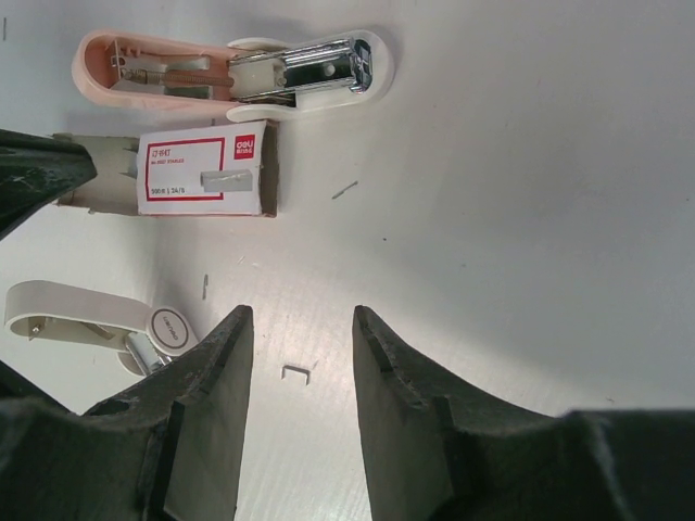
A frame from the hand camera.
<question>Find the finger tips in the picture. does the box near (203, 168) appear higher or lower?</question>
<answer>The box near (203, 168) is higher in the picture.</answer>
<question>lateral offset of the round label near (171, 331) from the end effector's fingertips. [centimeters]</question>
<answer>That's 6.3 cm to the left.</answer>
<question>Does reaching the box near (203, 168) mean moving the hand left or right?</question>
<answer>Pretty sure it's left.</answer>
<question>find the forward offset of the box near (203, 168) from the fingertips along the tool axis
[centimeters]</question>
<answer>7.6 cm along the approach axis.</answer>
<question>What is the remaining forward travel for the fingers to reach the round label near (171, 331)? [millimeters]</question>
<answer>32 mm.</answer>
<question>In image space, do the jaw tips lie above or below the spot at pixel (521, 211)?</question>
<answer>In the picture, the jaw tips are below the spot at pixel (521, 211).</answer>
